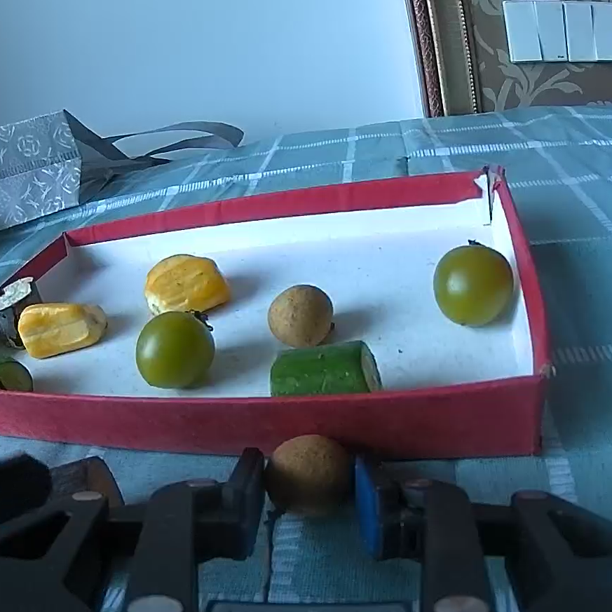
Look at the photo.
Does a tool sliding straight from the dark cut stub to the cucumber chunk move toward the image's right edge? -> yes
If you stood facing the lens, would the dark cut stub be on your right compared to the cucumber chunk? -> yes
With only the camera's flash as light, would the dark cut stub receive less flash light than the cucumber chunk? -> yes
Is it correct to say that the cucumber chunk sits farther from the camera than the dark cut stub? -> no
